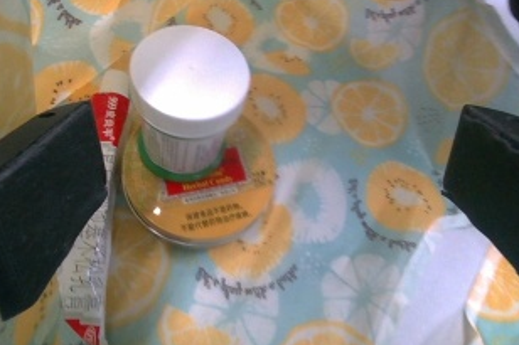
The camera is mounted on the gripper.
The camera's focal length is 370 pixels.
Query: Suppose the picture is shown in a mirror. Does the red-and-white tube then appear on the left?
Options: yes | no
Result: no
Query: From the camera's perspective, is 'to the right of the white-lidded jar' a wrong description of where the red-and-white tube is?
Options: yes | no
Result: yes
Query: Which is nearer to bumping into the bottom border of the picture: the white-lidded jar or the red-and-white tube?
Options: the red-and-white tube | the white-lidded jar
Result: the red-and-white tube
